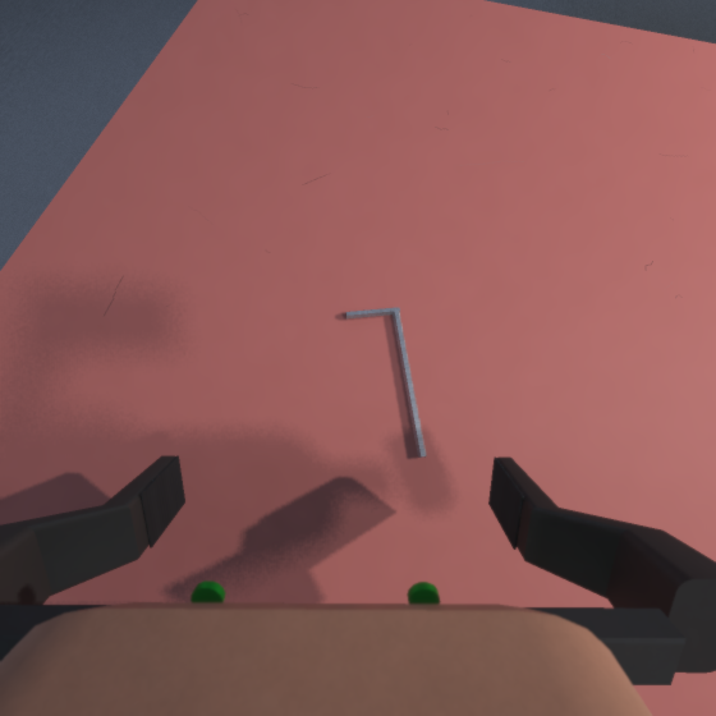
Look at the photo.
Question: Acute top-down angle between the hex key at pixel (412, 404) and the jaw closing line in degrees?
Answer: 83

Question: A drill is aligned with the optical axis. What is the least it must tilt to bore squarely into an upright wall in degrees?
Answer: 69

